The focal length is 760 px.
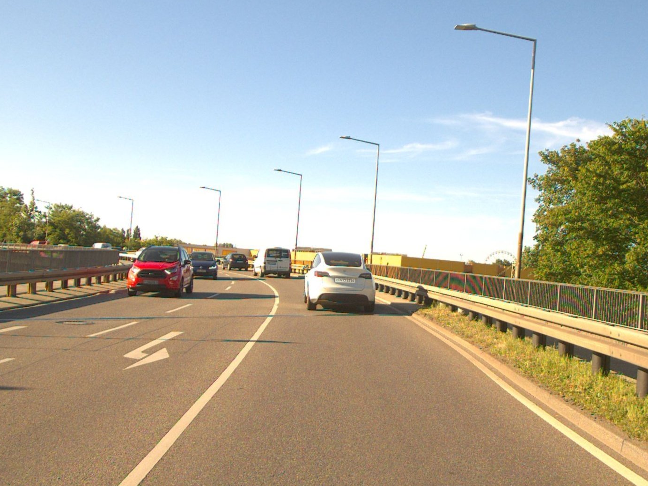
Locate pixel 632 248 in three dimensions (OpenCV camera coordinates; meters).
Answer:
(8.83, 0.15, 21.29)

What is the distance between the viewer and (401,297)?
2758cm

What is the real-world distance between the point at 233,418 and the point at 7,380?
3.47 metres

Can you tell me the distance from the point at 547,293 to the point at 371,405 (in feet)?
45.5

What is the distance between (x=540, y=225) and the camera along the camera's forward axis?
81.4ft

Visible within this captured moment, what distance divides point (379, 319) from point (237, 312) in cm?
390

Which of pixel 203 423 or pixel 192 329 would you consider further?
pixel 192 329

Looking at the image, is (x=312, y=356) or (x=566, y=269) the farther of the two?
(x=566, y=269)

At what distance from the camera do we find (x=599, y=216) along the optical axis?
21678 mm

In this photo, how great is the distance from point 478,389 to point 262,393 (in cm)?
257

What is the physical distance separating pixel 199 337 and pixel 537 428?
26.9 ft

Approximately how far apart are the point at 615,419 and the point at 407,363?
461cm

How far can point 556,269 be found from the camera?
73.0 feet

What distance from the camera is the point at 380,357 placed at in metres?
11.7

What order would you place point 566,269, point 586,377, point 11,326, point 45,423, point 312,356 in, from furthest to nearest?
point 566,269 → point 11,326 → point 312,356 → point 586,377 → point 45,423

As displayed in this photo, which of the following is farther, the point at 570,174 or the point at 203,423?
the point at 570,174

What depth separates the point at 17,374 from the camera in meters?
9.43

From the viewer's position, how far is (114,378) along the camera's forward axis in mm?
9289

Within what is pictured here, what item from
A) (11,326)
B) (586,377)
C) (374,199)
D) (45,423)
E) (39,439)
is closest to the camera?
(39,439)

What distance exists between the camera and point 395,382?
9316 mm

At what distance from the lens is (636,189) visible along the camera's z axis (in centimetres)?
2227

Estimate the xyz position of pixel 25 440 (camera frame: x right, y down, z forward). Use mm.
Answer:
(-2414, 1526, 6212)

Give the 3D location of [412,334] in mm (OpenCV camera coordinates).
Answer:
(1816, 1778, 15393)
